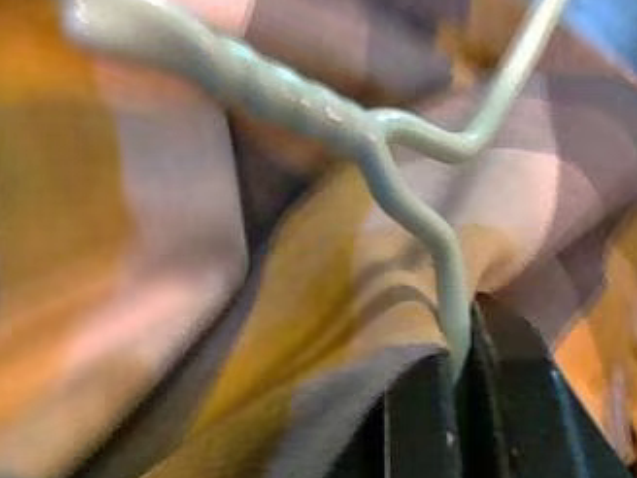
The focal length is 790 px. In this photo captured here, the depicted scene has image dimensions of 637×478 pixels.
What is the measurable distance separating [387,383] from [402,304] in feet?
0.07

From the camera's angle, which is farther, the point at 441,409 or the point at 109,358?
the point at 109,358

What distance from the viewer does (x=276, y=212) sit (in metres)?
0.14

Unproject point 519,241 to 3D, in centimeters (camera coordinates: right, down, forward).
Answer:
(3.1, 0.0, 12.1)

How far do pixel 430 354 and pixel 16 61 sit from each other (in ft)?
0.32

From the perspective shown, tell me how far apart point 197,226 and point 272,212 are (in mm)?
13

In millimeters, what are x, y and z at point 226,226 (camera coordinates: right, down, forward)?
(-15, -2, 133)

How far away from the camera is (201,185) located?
13.6cm

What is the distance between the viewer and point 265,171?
141mm

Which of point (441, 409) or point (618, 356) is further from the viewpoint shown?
point (618, 356)

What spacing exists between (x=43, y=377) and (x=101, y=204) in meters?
0.03

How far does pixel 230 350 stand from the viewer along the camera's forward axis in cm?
11.8

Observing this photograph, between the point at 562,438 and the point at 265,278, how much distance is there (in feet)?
0.20

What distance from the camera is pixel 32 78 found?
141 millimetres

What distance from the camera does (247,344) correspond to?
116 mm

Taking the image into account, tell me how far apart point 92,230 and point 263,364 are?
4.0cm

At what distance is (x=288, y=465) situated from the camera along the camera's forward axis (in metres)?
0.07

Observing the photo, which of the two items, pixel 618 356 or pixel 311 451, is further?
pixel 618 356

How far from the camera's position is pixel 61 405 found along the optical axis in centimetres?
11.1

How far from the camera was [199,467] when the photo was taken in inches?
3.20

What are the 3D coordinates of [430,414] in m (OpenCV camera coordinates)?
(0.011, 0.017, 0.074)
